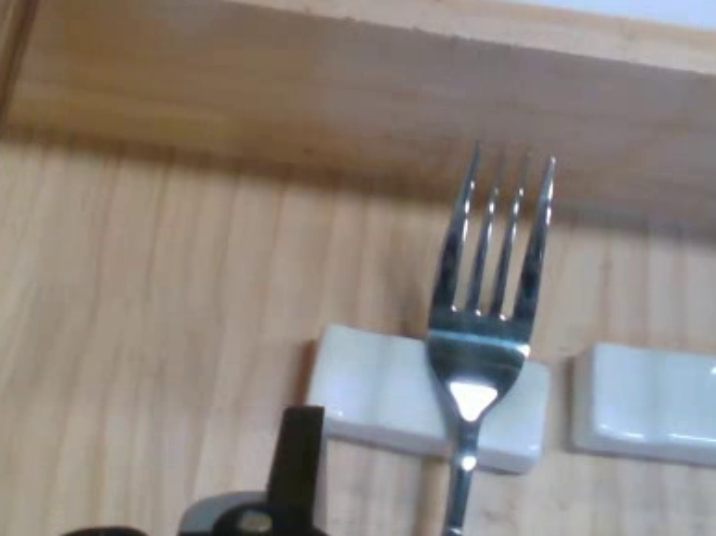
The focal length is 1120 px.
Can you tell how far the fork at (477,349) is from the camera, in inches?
13.9
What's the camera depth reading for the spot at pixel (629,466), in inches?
14.4
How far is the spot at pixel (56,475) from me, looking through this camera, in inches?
13.7
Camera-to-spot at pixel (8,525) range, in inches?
13.5
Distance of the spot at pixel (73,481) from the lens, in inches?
13.7
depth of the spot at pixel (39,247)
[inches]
14.9
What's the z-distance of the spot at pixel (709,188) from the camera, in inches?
14.8
